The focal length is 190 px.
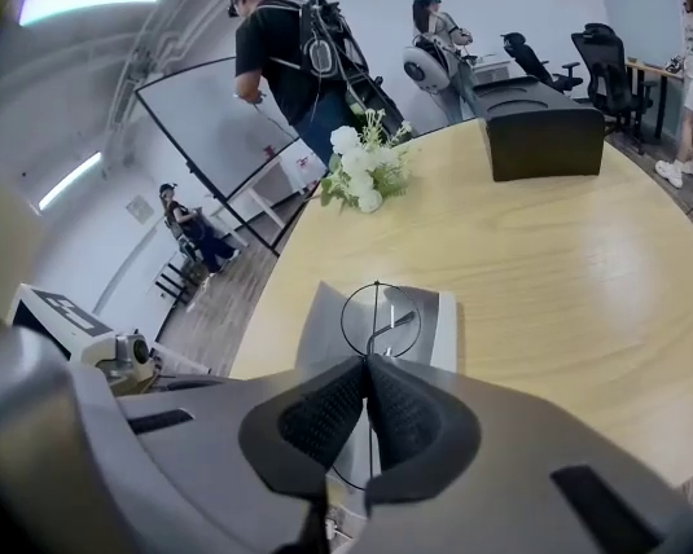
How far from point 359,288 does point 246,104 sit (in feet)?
5.959

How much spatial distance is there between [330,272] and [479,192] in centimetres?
22.8

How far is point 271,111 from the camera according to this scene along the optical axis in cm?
131.3

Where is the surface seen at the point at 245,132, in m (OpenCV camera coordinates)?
(-0.784, -1.056, 1.182)

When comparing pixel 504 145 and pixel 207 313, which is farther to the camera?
pixel 207 313

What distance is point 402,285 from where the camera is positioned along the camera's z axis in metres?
0.199

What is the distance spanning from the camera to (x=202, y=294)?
3.189 meters

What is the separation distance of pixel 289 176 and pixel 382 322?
3328mm

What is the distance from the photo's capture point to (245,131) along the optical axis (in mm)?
1178

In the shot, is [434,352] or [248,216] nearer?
[434,352]

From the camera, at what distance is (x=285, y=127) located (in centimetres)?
144.4

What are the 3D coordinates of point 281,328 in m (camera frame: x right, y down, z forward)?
(-0.091, 0.072, 0.271)

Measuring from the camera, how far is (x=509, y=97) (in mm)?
166

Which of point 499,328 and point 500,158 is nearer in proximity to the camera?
point 499,328

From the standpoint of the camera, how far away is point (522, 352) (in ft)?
0.346

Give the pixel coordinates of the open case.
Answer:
(320, 319)

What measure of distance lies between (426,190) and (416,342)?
0.730ft

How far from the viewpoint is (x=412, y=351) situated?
6.11 inches
